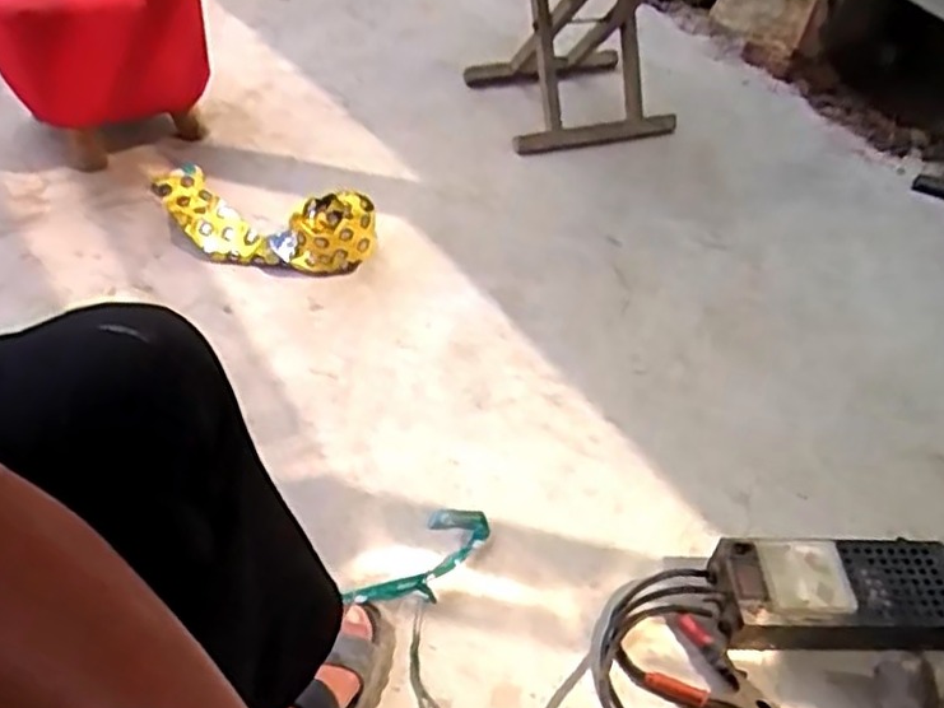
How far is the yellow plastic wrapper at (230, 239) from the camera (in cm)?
122.3
